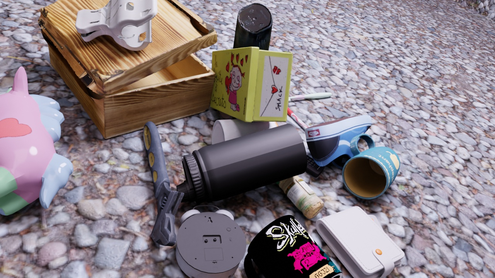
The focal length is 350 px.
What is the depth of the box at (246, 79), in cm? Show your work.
Edge pixels: (213, 84), (290, 84)
Physical size parallel to the image plane ~ 14.1 cm
Apparent size = 290 - 213 = 77 px
Depth = focal length * physical size / apparent size = 350 * 14.1 / 77 = 64.1 cm
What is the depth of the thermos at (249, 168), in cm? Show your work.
Edge pixels: (176, 187), (306, 151)
Physical size parallel to the image plane ~ 21.0 cm
Apparent size = sqrt((306 - 176)**2 + (187 - 151)**2) = 135 px
Depth = focal length * physical size / apparent size = 350 * 21.0 / 135 = 54.4 cm
